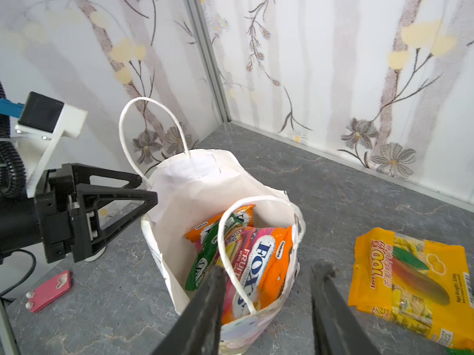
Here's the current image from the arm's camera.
| gripper advance needed to reach the yellow-orange packet located at (411, 286) (centimeters) | 16 |
| sideways offset of the yellow-orange packet located at (411, 286) from fingertips (centimeters; count right as positive) | 23 |
| Own-frame vertical end effector shift toward the yellow-orange packet located at (411, 286) | down |
